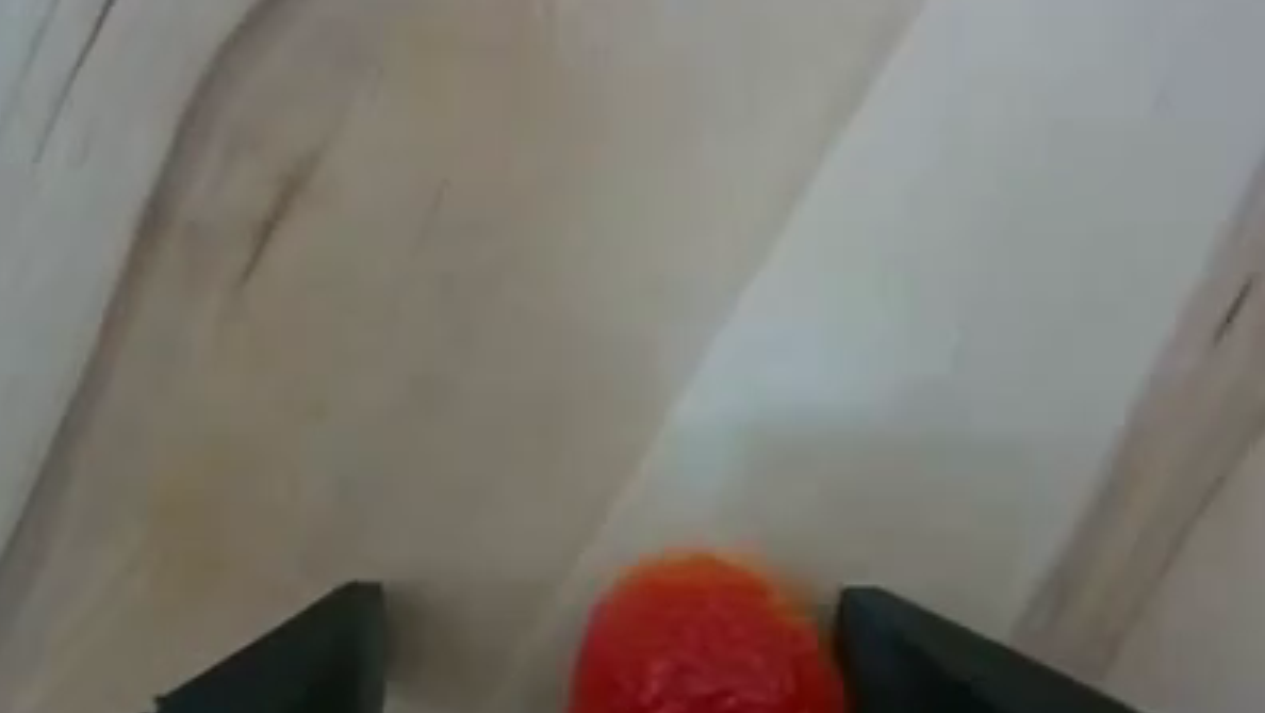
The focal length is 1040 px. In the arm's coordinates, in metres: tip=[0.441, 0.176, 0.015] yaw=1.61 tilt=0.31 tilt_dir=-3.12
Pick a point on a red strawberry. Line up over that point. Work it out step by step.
Red strawberry: pixel (704, 676)
Spot straight below the gripper: (615, 628)
Gap right in the image ≈ 0.006 m
Gap up in the image ≈ 0.000 m
Image right, in the arm's axes = (cos(yaw), sin(yaw)) = (cos(1.61), sin(1.61)) = (-0.039, 0.999)
Image up, in the arm's axes = (-sin(yaw), cos(yaw)) = (-0.999, -0.039)
Move = gap right × image right + gap up × image up = 0.006 × (-0.039, 0.999) + 0.000 × (-0.999, -0.039) = (0.000, 0.006) m
Target = tip + move = (0.441, 0.176) + (0.000, 0.006) = (0.441, 0.182) m
Length of the move = √(0.000² + 0.006²) = 0.006 m
Already lined up (within 0.02 m)? 0.006 < 0.02, so yes
